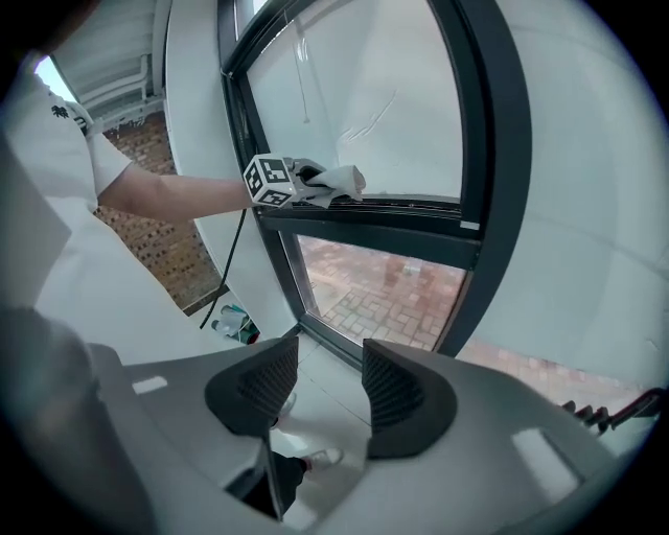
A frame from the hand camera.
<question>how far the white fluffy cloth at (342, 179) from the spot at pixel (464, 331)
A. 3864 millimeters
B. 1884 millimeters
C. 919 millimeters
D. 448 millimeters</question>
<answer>D</answer>
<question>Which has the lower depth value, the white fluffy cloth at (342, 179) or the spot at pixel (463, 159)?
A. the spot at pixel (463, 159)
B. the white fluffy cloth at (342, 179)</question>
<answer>A</answer>
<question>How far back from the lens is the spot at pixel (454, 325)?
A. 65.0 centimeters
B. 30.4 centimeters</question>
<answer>B</answer>
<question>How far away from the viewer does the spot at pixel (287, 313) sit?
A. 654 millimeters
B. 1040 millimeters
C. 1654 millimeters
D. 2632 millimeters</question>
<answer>B</answer>
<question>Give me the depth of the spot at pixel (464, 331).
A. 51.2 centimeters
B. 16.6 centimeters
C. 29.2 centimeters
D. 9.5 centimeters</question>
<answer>C</answer>
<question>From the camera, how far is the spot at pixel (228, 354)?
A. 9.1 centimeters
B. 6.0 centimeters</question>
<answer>B</answer>
